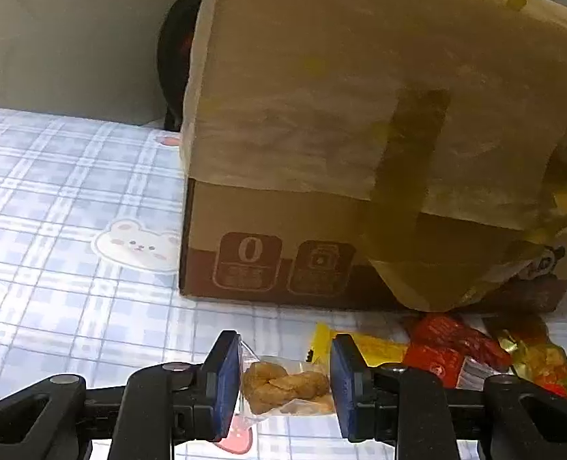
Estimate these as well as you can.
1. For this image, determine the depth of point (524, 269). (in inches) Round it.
13 inches.
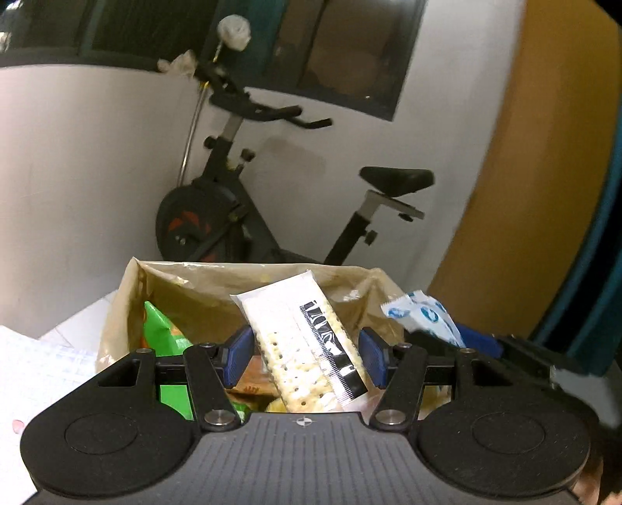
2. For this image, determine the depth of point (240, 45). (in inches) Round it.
44 inches.
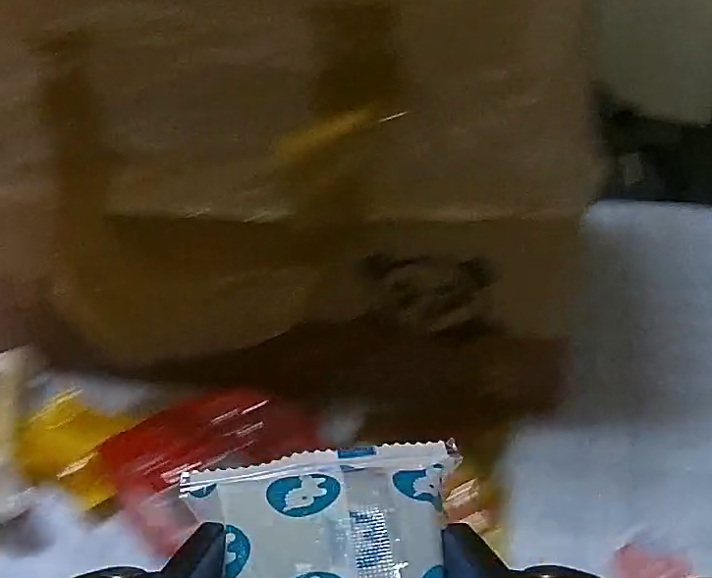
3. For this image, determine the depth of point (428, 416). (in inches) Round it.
11 inches.
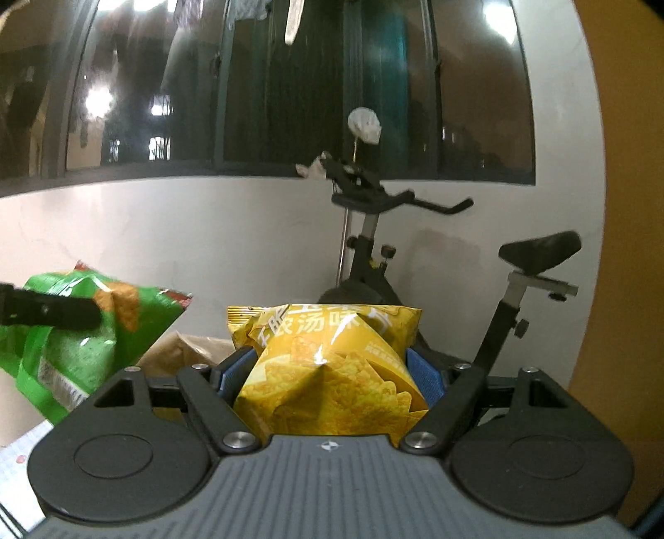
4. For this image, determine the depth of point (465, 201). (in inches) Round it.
40 inches.
